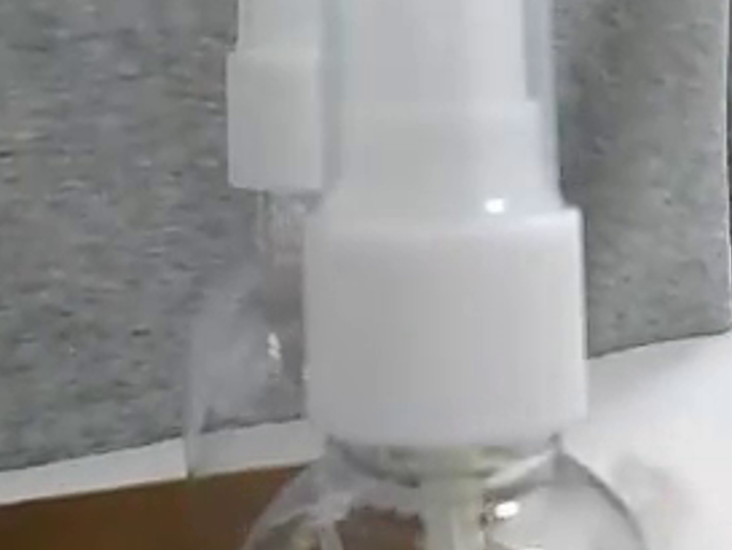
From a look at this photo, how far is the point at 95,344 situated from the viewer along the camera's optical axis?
37.8 centimetres

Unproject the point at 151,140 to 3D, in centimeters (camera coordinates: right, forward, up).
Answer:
(-6.4, 36.3, 4.0)

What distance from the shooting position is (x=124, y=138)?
36.0 cm

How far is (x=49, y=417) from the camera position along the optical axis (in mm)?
379

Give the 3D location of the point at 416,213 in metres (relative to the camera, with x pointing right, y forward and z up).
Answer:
(0.004, 0.095, 0.005)

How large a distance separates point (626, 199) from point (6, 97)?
0.23 m

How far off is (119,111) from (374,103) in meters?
0.27

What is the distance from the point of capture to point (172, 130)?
365 mm

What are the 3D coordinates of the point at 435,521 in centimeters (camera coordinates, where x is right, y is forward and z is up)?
(0.6, 9.9, -2.0)

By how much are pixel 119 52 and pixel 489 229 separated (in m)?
0.28

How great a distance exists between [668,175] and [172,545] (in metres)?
0.25

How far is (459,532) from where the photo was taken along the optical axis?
0.10m

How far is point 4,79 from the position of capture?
342 millimetres

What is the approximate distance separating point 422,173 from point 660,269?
0.39m

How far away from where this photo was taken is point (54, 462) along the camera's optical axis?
384 millimetres

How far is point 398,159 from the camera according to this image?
9.5 centimetres

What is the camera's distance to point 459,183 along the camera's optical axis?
95 millimetres
